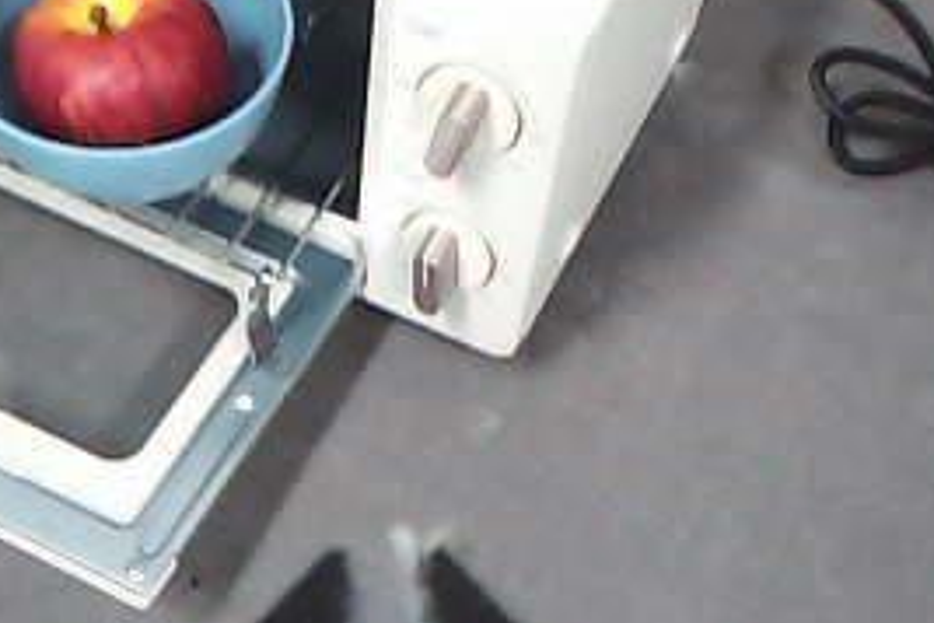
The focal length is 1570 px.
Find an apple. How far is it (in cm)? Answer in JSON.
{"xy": [124, 61], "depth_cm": 51.7}
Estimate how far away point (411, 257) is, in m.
0.573
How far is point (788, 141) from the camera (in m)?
0.721
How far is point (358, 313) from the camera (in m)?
0.647
